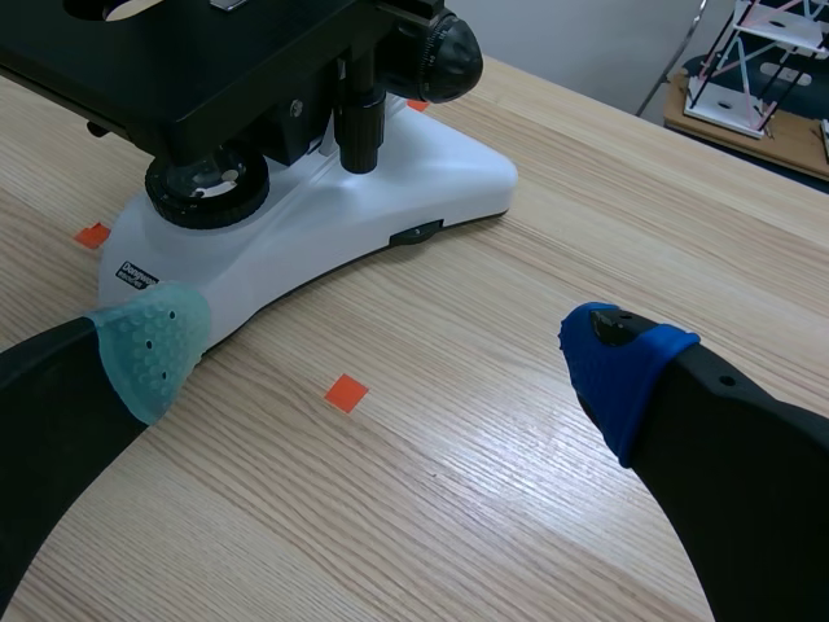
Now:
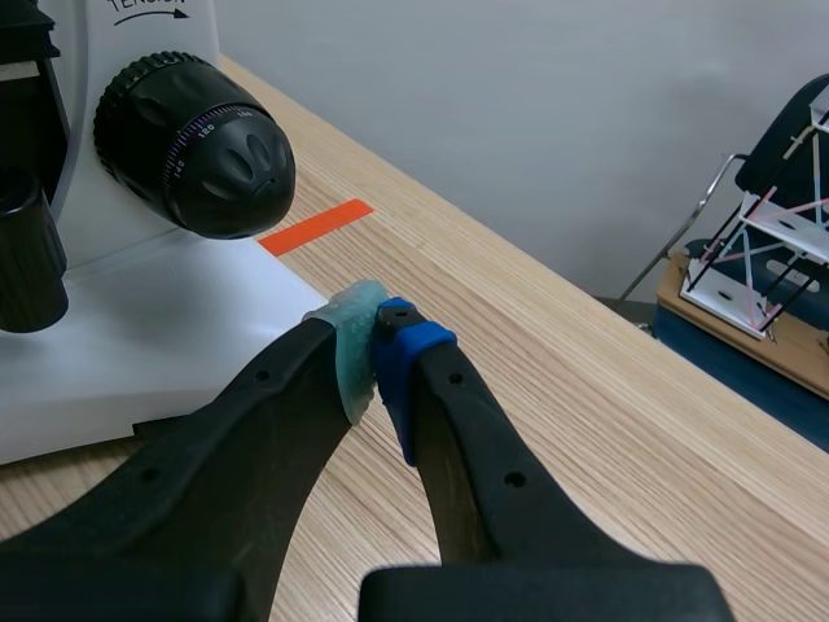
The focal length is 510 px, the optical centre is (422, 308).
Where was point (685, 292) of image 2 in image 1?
[689, 109]
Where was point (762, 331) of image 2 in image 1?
[760, 130]
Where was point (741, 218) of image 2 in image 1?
[734, 26]
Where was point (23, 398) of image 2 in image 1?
[350, 220]
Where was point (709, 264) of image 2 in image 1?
[707, 79]
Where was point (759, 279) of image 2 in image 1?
[755, 83]
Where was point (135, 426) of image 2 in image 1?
[390, 238]
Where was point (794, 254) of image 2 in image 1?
[785, 52]
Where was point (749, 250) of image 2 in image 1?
[744, 57]
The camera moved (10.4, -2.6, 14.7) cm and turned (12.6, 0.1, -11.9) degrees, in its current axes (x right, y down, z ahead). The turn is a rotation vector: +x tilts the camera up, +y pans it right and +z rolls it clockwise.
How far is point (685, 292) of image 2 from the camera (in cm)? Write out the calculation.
Match in image 1: (689, 109)
Lens distortion: small
Corrected for the turn = (689, 109) rotated by (-12.6, -0.1, 11.9) degrees = (698, 284)
Disparity in x = 698 - 685 = 13 px
Pixels from centre = 698 - 422 = 276 px
Depth = (focal length · move right - pixels from centre · move ahead) / disparity = (510 · 10.4 - 276 · 14.7) / 13 = (5304 - 4057.2) / 13 = 1246.8 / 13 = 95.9 cm
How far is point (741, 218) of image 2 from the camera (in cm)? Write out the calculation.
Match in image 1: (734, 26)
Lens distortion: small
Corrected for the turn = (734, 26) rotated by (-12.6, -0.1, 11.9) degrees = (746, 220)
Disparity in x = 746 - 741 = 5 px, too small to triangulate
Estimated depth ≈ 93.0 cm
